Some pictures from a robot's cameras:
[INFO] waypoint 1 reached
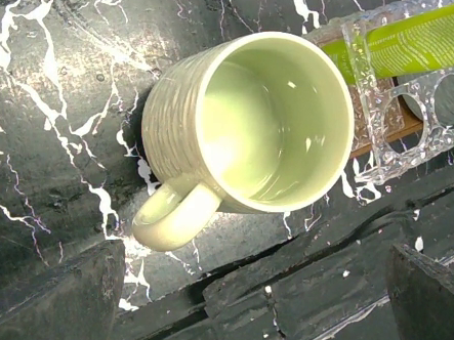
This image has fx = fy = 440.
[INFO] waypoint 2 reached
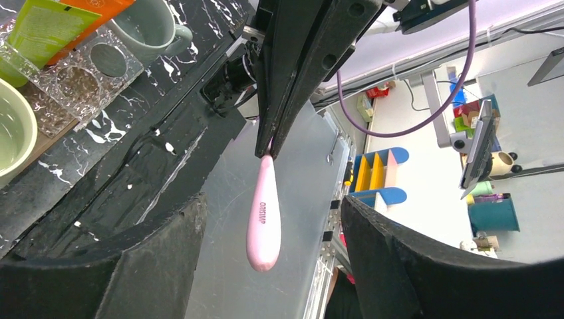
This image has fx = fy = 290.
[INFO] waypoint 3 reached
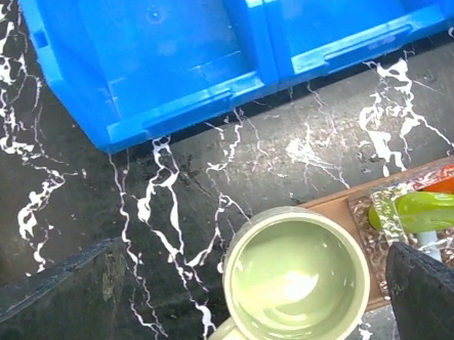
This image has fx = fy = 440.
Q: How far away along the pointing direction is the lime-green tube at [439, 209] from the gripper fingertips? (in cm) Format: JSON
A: {"result_cm": 6}
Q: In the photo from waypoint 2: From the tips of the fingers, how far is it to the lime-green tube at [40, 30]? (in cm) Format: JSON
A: {"result_cm": 23}
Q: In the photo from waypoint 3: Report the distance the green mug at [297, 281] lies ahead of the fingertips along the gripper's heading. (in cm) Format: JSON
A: {"result_cm": 9}
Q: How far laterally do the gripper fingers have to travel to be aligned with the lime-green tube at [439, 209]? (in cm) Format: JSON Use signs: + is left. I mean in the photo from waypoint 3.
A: {"left_cm": -10}
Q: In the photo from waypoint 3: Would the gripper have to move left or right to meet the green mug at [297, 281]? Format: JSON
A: {"result": "right"}
